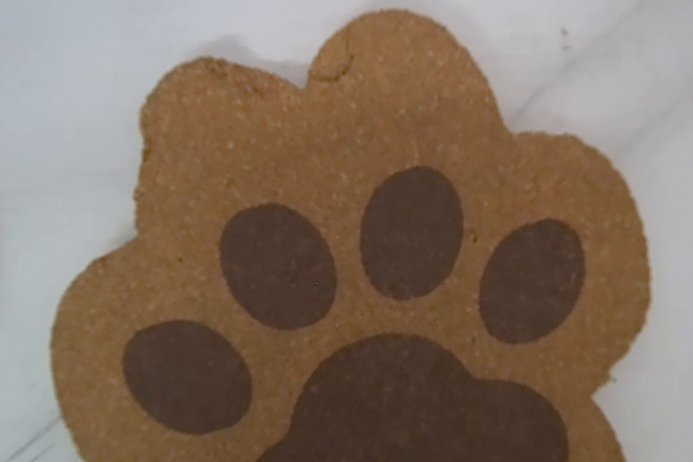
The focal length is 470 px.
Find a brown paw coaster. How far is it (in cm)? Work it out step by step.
Location: (358, 325)
Opposite edges: (71, 433), (646, 262)
Apparent size = √((646 - 71)² + (433 - 262)²) = 600 px
Real size ≈ 11.5 cm
Distance = focal length × real size / apparent size = 470 × 11.5 / 600 = 9.0 cm
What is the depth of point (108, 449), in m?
0.089
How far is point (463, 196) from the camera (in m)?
0.090
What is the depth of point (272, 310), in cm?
8.9
